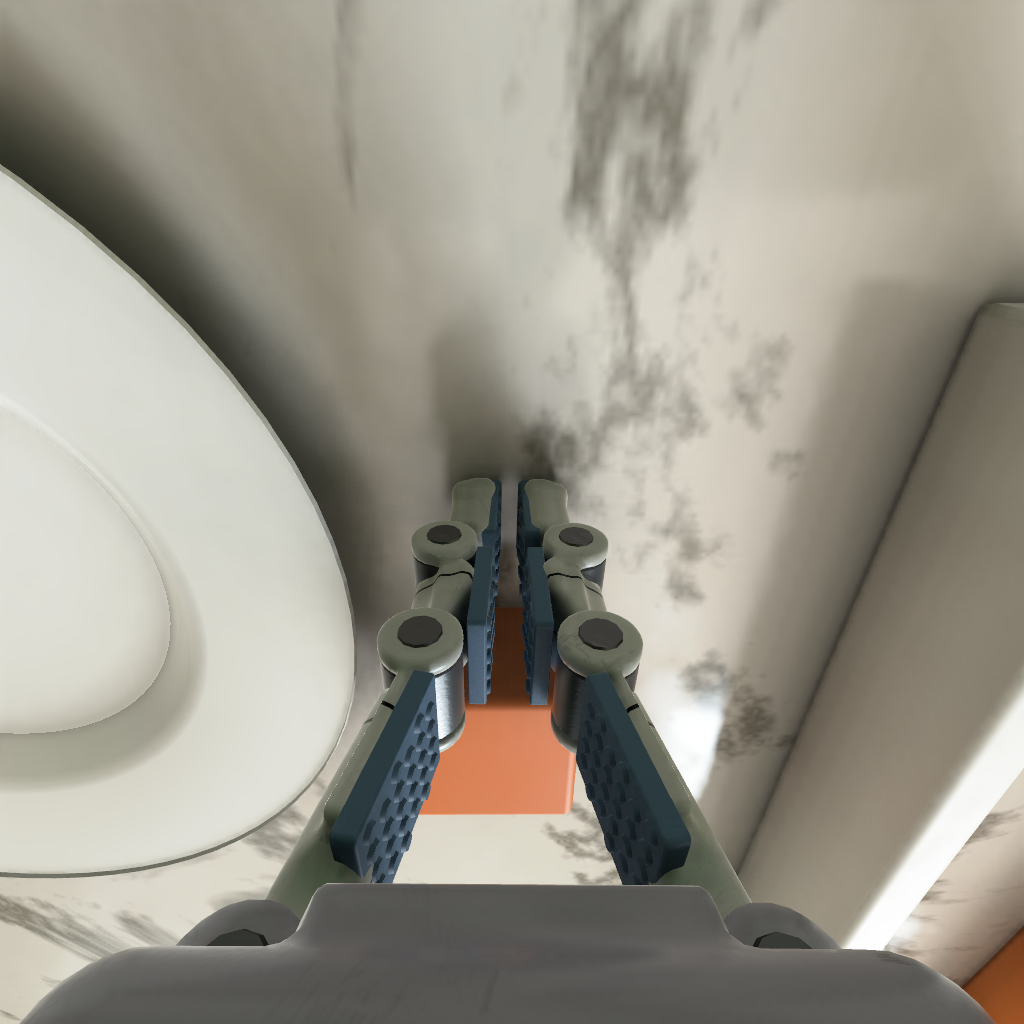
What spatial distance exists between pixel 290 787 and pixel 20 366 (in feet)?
0.48

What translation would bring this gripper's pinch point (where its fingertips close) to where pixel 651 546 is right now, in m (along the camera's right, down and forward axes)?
(0.043, 0.001, 0.021)

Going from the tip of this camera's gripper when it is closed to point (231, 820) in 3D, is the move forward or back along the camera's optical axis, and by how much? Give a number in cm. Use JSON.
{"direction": "forward", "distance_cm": 5.3}

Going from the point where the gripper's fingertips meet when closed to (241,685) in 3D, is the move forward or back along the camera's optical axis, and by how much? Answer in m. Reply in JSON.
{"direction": "forward", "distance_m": 0.023}

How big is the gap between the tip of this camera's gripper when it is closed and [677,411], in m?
0.06

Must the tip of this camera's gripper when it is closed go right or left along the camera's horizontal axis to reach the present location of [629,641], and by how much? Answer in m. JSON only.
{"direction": "right", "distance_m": 0.021}

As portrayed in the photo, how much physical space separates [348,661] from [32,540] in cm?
9.6

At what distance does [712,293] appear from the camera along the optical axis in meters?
0.13

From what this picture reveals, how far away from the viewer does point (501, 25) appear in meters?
0.10

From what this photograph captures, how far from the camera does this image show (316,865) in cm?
6.6

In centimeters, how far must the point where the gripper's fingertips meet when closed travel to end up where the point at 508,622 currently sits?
3.4

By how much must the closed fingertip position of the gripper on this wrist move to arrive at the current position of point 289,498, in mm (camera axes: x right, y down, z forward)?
(-53, -12, -11)

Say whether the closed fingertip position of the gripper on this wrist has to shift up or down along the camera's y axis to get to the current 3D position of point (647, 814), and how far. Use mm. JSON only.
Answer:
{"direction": "down", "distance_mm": 30}

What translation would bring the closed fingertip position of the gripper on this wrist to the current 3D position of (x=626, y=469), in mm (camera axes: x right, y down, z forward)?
(33, -21, 8)

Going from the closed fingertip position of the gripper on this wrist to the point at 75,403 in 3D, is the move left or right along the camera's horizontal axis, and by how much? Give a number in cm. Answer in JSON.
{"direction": "left", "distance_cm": 9.7}

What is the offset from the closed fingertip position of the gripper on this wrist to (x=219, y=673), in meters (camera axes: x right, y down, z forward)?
(-0.087, 0.040, 0.022)

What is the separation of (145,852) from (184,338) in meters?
0.20

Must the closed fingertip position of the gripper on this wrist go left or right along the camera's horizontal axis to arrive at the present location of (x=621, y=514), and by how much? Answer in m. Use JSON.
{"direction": "right", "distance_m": 0.033}

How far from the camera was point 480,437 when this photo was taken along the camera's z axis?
0.471 ft

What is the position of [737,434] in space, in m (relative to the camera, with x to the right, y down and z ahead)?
(0.060, -0.021, 0.143)
